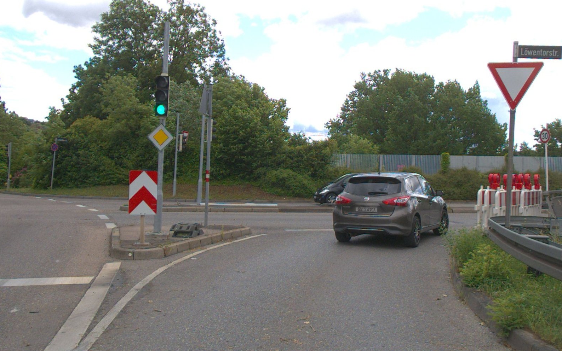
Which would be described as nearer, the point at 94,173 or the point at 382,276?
the point at 382,276

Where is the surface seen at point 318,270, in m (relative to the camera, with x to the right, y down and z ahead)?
(0.59, 1.42, 8.95)

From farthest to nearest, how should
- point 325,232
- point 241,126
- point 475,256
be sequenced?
point 241,126 → point 325,232 → point 475,256

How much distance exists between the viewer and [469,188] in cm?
3271

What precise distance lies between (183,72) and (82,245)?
3199cm

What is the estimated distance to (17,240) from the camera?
468 inches

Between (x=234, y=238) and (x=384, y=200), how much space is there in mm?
3412

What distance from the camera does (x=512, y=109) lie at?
30.5 feet

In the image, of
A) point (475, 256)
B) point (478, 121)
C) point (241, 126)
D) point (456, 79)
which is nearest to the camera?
point (475, 256)

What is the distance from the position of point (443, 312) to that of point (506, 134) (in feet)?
169

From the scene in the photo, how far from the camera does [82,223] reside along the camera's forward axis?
15801mm

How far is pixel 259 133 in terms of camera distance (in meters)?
31.8

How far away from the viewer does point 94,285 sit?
24.9 feet

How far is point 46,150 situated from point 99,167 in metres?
3.35

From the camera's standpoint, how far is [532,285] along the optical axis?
6746 mm

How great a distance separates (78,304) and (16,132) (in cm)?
6260

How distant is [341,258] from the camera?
33.5 ft

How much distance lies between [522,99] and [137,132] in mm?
26883

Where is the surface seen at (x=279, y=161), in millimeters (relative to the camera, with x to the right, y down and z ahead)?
(-114, -747, 32664)

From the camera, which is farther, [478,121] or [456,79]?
[456,79]

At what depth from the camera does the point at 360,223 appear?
11.6 meters

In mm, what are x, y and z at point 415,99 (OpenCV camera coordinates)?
(12667, -6869, 53965)

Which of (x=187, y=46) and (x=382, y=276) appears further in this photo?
(x=187, y=46)
